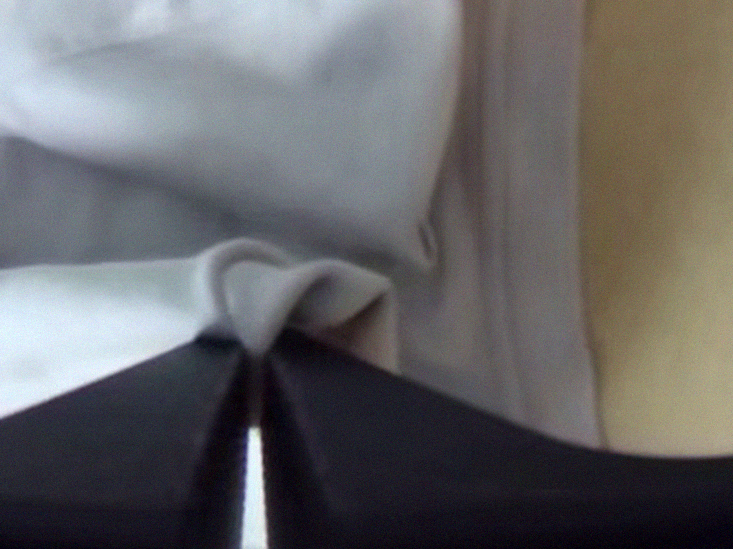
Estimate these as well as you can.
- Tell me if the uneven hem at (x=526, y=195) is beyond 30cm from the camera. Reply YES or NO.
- NO
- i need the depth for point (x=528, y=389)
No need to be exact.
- 19cm
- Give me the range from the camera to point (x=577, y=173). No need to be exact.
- 18cm
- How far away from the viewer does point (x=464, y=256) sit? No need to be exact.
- 18cm
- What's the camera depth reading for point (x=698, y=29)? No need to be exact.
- 18cm
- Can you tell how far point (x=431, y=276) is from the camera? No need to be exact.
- 18cm
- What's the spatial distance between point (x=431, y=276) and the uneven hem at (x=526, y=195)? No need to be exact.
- 3cm
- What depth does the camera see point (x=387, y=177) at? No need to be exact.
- 17cm
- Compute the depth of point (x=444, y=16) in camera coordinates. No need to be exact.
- 16cm
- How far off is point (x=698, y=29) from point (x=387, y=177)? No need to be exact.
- 9cm
